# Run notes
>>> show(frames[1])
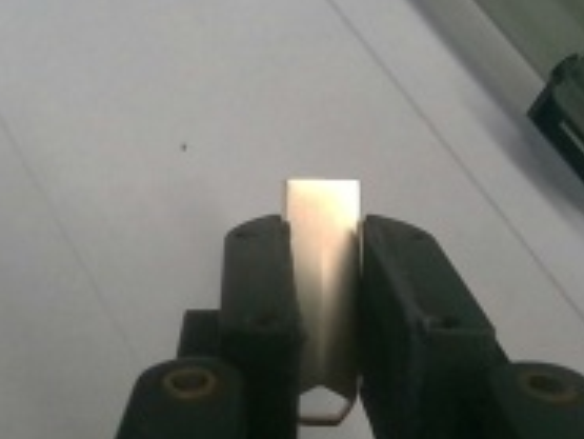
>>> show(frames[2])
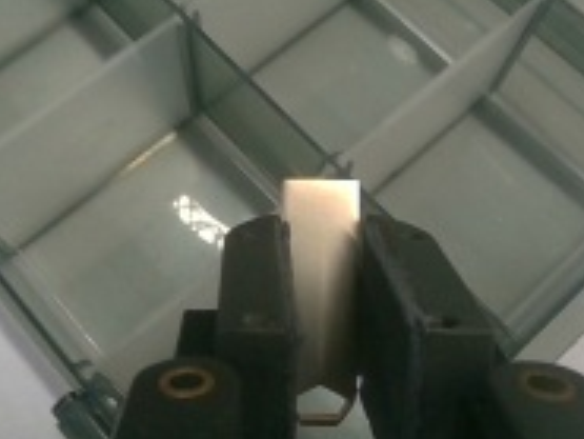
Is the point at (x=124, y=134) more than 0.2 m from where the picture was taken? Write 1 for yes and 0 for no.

0

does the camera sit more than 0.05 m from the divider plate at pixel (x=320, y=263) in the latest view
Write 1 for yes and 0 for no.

1

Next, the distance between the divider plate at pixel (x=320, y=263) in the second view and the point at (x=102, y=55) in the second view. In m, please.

0.120 m

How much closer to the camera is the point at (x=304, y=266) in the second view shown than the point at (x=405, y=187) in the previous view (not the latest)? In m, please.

0.071 m

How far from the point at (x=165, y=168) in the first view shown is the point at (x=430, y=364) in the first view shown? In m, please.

0.116 m

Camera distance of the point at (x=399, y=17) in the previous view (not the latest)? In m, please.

0.183 m

